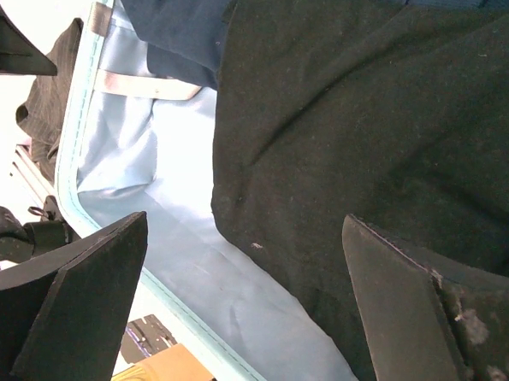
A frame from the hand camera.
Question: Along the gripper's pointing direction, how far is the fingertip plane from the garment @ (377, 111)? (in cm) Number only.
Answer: 8.4

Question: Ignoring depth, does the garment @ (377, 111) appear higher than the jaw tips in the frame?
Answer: yes

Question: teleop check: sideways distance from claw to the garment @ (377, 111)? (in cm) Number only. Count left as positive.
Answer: -8.2

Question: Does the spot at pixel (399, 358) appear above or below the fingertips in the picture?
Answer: below

